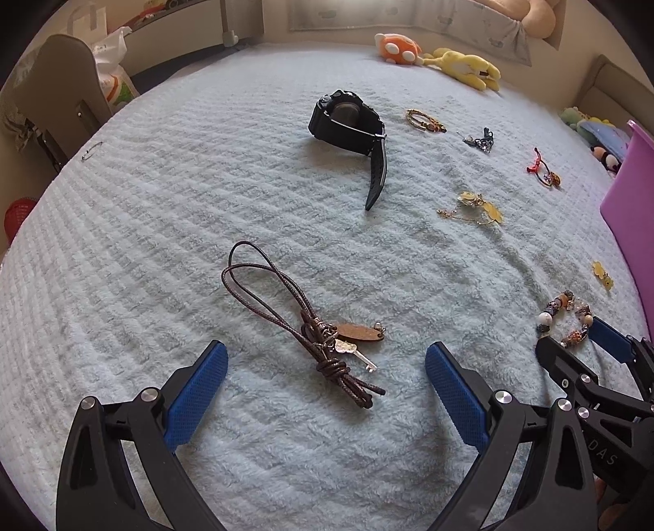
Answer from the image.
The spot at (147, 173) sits 19.2 centimeters from the camera.
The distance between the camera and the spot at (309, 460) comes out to 8.4 centimeters.
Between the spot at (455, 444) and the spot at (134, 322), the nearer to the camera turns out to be the spot at (455, 444).
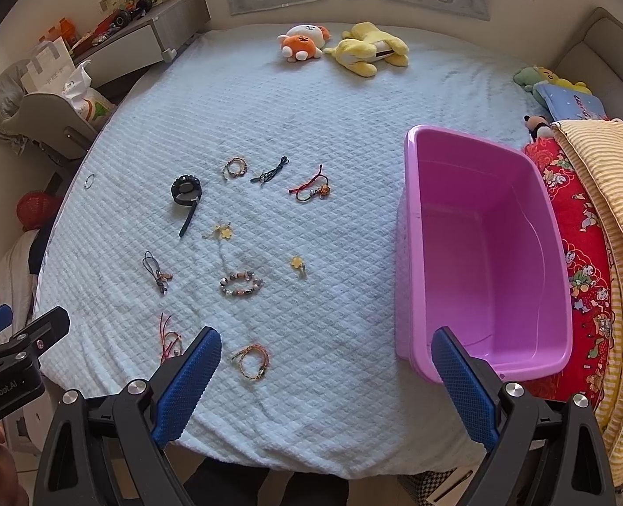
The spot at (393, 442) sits 35.0 centimeters from the camera.
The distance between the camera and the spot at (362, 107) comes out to 62.3 centimeters.
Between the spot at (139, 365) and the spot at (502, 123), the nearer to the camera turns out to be the spot at (139, 365).
